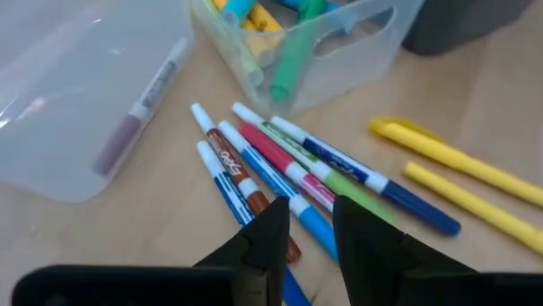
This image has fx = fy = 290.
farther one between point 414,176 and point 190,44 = Point 190,44.
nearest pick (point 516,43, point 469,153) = Point 469,153.
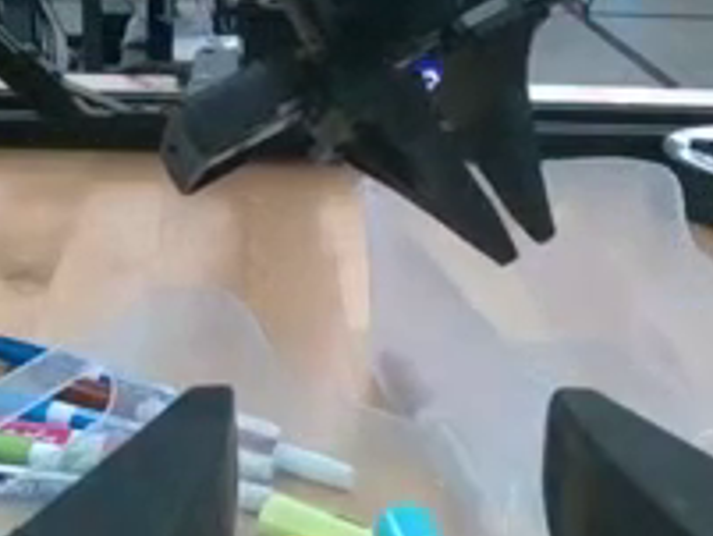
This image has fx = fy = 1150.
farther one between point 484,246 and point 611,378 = Point 611,378.
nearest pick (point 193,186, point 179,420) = Point 179,420.
